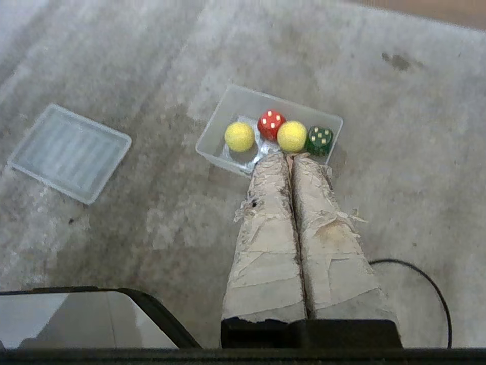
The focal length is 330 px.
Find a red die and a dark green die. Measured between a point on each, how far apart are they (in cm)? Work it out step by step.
Red die: pixel (272, 119), depth ≈ 70.4 cm
Dark green die: pixel (319, 136), depth ≈ 67.9 cm
Offset in the image plane ≈ 10.5 cm
Depth offset = 70.4 - 67.9 = 2.5 cm
Distance = √(offset in the image plane² + depth offset²) = √(10.5² + 2.5²) = 10.8 cm
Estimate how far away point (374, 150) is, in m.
0.715
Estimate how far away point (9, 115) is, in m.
0.848
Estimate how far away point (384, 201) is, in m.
0.675
